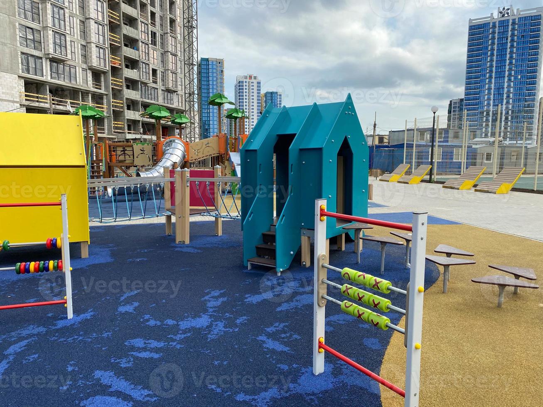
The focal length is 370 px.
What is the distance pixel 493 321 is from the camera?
3.84 m

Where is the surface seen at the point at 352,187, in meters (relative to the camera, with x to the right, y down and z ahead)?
(1.40, -0.29, 6.49)

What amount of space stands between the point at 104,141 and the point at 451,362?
19467mm

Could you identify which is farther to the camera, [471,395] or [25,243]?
[25,243]

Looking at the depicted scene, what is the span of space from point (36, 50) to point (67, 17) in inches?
183

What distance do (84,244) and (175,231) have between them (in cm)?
247

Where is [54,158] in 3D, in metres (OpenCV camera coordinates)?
(-3.66, -0.77, 6.29)

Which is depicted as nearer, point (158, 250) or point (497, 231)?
point (158, 250)

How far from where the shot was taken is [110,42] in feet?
128

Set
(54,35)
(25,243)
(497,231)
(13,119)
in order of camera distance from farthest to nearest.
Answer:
(54,35), (497,231), (13,119), (25,243)

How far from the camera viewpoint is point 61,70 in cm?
3362

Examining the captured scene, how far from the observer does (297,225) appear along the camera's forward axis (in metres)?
5.77

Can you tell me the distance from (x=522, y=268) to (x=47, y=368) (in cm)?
524

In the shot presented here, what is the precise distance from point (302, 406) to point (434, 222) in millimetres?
8422

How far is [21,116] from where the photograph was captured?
262 inches

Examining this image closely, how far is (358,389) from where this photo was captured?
2717 mm

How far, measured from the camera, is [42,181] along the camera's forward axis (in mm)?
6133

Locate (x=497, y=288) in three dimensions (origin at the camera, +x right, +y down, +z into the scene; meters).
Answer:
(2.98, 1.11, 4.92)

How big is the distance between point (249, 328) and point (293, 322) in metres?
0.47

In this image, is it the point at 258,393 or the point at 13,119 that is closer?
the point at 258,393

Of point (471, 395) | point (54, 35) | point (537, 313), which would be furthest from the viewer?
point (54, 35)

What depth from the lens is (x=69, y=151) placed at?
647cm

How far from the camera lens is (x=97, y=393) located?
266cm
